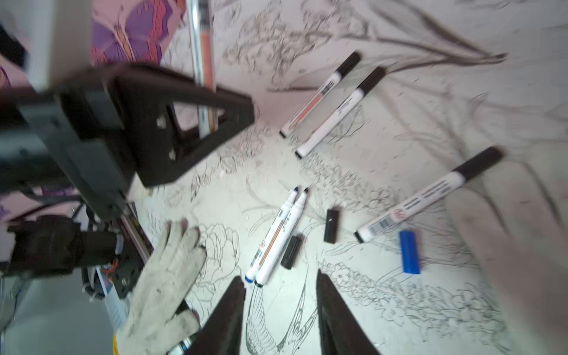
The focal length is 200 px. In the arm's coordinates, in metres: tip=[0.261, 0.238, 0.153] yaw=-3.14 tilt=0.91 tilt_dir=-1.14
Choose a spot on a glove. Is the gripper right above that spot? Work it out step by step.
Glove: pixel (509, 228)
Spot straight below the gripper: (342, 267)
Offset right in the image ~ 0.134 m
Offset up in the image ~ 0.033 m
Image right, in the arm's axes = (cos(yaw), sin(yaw)) = (cos(-3.14), sin(-3.14)) = (-1.000, -0.002)
Image up, in the arm's axes = (-sin(yaw), cos(yaw)) = (0.002, -1.000)
Move = offset right * image right + offset up * image up = 0.134 * (-1.000, -0.002) + 0.033 * (0.002, -1.000) = (-0.134, -0.033) m
New position = tip + move = (0.261, 0.238) + (-0.134, -0.033) = (0.127, 0.205) m
Distance to move = sqrt((-0.134)**2 + (-0.033)**2) = 0.138 m
Lined up (within 0.02 m)? 0.138 >= 0.02, so no
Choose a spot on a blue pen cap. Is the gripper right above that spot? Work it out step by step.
Blue pen cap: pixel (411, 263)
Spot straight below the gripper: (342, 267)
Offset right in the image ~ 0.063 m
Offset up in the image ~ 0.007 m
Image right, in the arm's axes = (cos(yaw), sin(yaw)) = (cos(-3.14), sin(-3.14)) = (-1.000, -0.002)
Image up, in the arm's axes = (-sin(yaw), cos(yaw)) = (0.002, -1.000)
Move = offset right * image right + offset up * image up = 0.063 * (-1.000, -0.002) + 0.007 * (0.002, -1.000) = (-0.063, -0.007) m
New position = tip + move = (0.261, 0.238) + (-0.063, -0.007) = (0.198, 0.231) m
Distance to move = sqrt((-0.063)**2 + (-0.007)**2) = 0.063 m
Lined up (within 0.02 m)? 0.063 >= 0.02, so no
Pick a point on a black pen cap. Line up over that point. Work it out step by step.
Black pen cap: pixel (488, 158)
Spot straight below the gripper: (342, 267)
Offset right in the image ~ 0.132 m
Offset up in the image ~ 0.087 m
Image right, in the arm's axes = (cos(yaw), sin(yaw)) = (cos(-3.14), sin(-3.14)) = (-1.000, -0.002)
Image up, in the arm's axes = (-sin(yaw), cos(yaw)) = (0.002, -1.000)
Move = offset right * image right + offset up * image up = 0.132 * (-1.000, -0.002) + 0.087 * (0.002, -1.000) = (-0.132, -0.087) m
New position = tip + move = (0.261, 0.238) + (-0.132, -0.087) = (0.129, 0.151) m
Distance to move = sqrt((-0.132)**2 + (-0.087)**2) = 0.158 m
Lined up before moving (within 0.02 m)? 0.158 >= 0.02, so no
